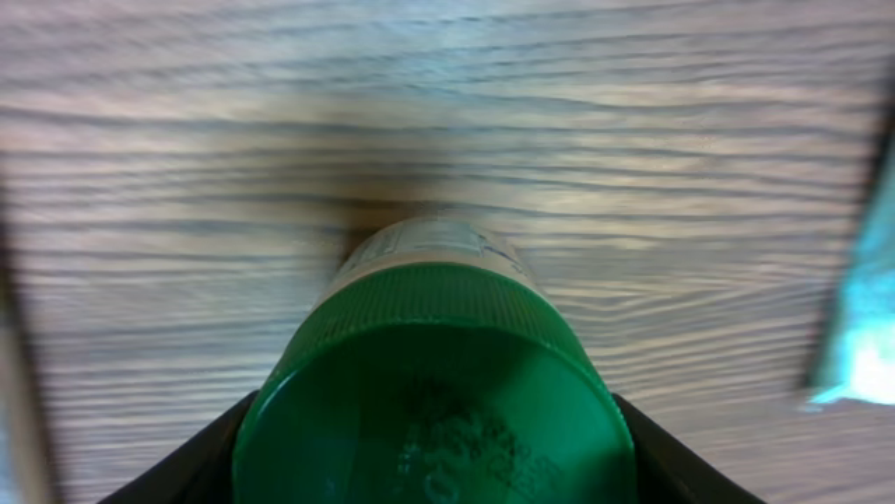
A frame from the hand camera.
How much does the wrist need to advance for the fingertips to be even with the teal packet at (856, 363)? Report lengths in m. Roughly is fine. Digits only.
0.06
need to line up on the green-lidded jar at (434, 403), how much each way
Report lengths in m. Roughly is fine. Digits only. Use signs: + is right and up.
[0.00, 0.02]
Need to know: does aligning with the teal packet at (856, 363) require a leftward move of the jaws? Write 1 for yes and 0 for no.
0
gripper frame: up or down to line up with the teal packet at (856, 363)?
down
